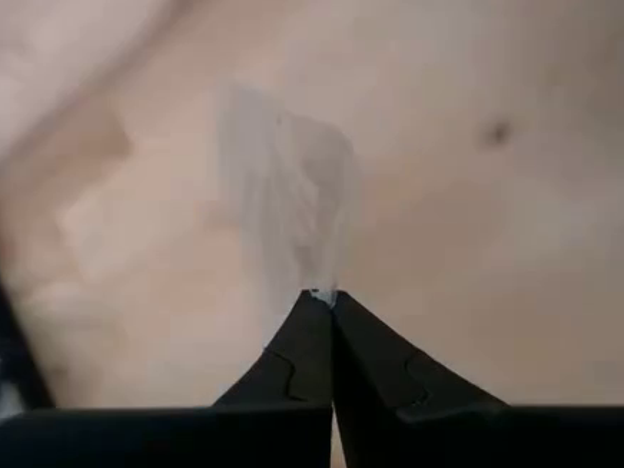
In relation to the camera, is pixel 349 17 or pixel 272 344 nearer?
pixel 272 344

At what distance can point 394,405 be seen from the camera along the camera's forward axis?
5.9 cm

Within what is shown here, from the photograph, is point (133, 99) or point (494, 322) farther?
point (133, 99)

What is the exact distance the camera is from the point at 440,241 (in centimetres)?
19.5

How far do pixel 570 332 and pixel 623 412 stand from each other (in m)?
0.165

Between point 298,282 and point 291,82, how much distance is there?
0.303ft

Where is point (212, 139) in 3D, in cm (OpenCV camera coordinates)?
(-4.9, -4.6, 22.6)

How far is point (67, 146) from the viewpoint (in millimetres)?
254

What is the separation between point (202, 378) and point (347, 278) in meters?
0.091

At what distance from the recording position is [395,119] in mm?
200

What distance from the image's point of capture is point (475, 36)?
190 mm

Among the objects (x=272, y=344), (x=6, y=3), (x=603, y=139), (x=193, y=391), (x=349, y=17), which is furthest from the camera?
(x=6, y=3)

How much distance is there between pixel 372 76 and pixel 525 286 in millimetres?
107

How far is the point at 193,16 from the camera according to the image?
0.228 m

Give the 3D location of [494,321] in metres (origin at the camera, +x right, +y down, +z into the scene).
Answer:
(0.073, 0.035, 0.189)

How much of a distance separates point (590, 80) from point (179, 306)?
0.204 meters

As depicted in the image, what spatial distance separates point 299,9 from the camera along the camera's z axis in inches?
8.34

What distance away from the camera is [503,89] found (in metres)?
0.188

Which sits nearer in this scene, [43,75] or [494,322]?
[494,322]

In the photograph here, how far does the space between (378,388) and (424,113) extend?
0.155 m

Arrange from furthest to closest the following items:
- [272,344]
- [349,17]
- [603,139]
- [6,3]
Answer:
1. [6,3]
2. [349,17]
3. [603,139]
4. [272,344]

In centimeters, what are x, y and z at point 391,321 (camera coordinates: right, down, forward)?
(3.4, 3.8, 20.2)

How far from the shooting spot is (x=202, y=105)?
22.7 cm
